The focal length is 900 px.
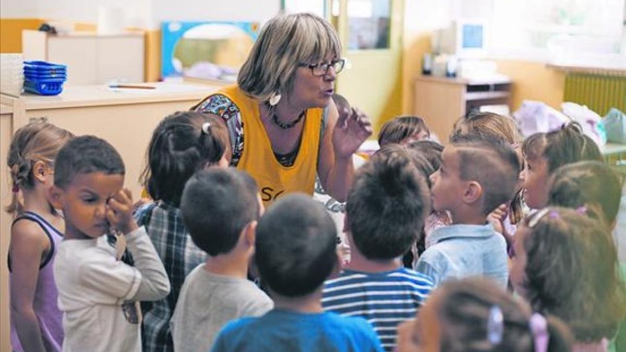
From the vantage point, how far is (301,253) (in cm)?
153

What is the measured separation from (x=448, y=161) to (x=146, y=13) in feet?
16.8

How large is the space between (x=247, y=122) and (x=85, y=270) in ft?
2.62

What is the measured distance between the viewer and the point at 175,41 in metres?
6.89

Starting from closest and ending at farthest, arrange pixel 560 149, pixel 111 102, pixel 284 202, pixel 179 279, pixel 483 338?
1. pixel 483 338
2. pixel 284 202
3. pixel 179 279
4. pixel 560 149
5. pixel 111 102

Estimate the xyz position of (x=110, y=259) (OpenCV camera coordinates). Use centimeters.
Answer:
(-43, 18, 189)

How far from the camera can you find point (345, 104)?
2777 millimetres

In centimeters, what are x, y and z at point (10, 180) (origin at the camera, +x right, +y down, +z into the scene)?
(-95, 1, 282)

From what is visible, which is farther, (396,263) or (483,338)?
(396,263)

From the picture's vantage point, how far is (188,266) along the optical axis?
77.4 inches

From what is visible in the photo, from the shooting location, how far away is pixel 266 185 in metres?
2.53

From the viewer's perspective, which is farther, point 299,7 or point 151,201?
point 299,7

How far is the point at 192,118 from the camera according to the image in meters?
2.11

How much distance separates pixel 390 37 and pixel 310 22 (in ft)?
18.0

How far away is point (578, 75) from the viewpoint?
710 centimetres

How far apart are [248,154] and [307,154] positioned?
176 millimetres

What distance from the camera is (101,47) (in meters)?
6.55

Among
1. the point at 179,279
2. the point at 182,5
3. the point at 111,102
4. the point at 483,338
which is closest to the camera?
the point at 483,338

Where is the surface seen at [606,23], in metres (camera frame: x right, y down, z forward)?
(2.35, -1.22, 7.17)

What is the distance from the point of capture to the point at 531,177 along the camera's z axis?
246 centimetres

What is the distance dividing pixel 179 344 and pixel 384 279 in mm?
436

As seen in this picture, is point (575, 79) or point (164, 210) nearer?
point (164, 210)

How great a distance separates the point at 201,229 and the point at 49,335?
2.64 ft
